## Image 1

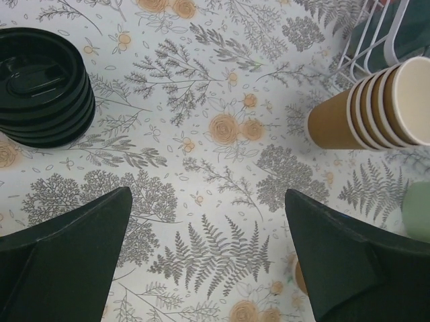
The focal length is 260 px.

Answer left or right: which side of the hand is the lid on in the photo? Left.
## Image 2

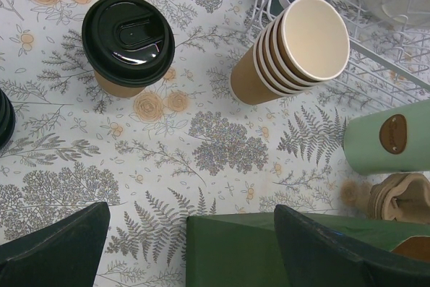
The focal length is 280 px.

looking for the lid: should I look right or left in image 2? Left.
